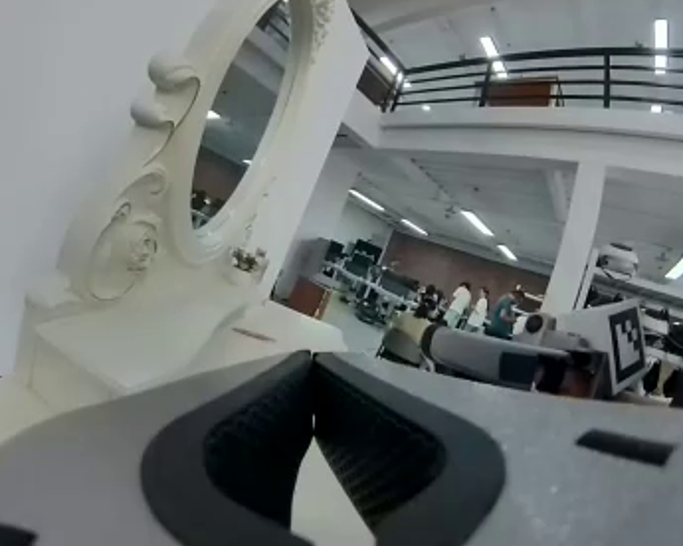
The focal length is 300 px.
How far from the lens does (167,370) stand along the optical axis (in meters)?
0.296

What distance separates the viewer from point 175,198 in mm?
367

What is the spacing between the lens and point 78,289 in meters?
0.260

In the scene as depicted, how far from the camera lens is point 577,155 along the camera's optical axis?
2.049 m

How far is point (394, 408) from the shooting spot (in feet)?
0.244

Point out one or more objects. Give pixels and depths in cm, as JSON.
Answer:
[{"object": "table", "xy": [143, 353], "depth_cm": 29.8}]

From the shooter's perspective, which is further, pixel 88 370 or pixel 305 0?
pixel 305 0

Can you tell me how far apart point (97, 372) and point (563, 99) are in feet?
12.297

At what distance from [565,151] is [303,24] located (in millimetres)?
2573

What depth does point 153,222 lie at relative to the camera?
0.347 metres

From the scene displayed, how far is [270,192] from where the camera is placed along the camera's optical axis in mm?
890

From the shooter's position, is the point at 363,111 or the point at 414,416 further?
the point at 363,111

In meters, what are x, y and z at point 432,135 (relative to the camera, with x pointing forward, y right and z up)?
(3.033, 1.045, 1.483)

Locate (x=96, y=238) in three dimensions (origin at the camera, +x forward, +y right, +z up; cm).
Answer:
(25.2, -25.6, 2.6)

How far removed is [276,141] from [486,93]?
9.994ft

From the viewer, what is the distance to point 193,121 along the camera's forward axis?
1.038 ft

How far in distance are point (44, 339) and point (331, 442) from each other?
1.028 ft

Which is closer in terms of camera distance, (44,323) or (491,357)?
(491,357)
